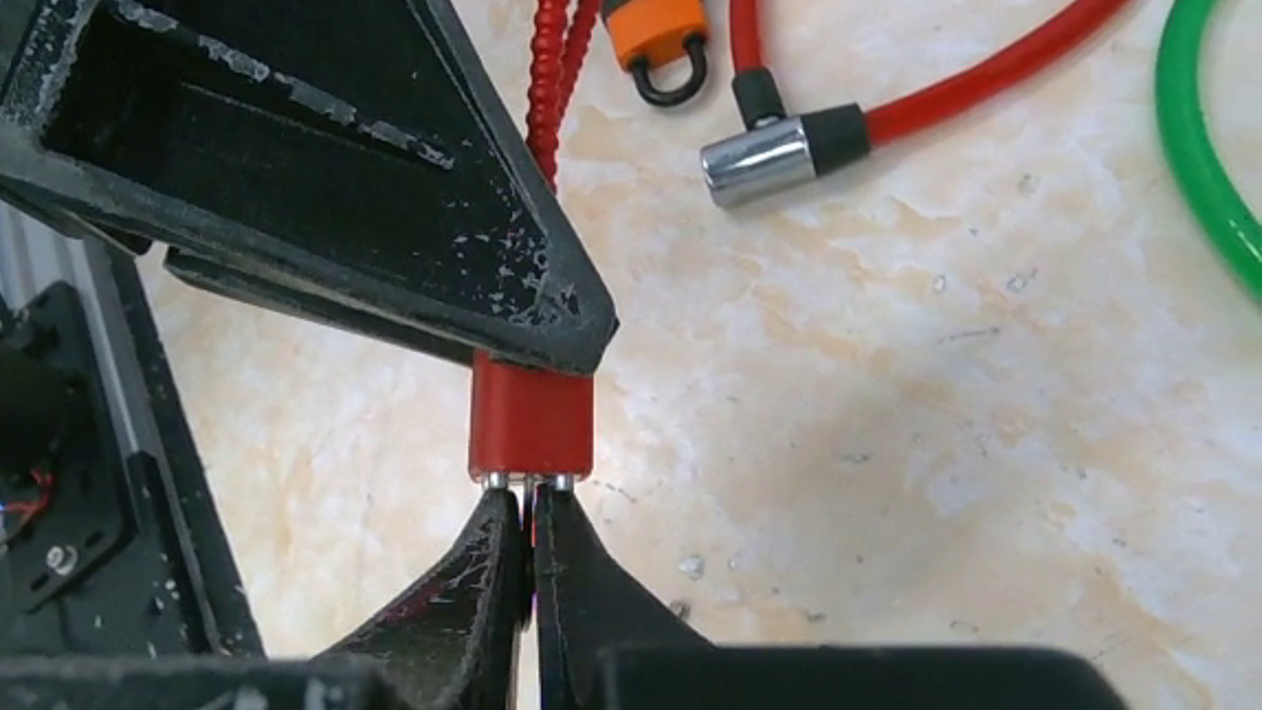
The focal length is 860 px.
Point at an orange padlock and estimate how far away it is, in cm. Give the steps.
Location: (654, 5)
Edge pixels: (614, 49), (706, 19)
Size in the image = sqrt((706 - 614)**2 + (49 - 19)**2) = 97 px
Actual size ~ 4.1 cm
Depth = focal length * actual size / size in the image = 860 * 4.1 / 97 = 36.4 cm
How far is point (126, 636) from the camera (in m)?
0.385
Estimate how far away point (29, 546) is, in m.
0.424
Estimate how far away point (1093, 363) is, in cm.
26.5
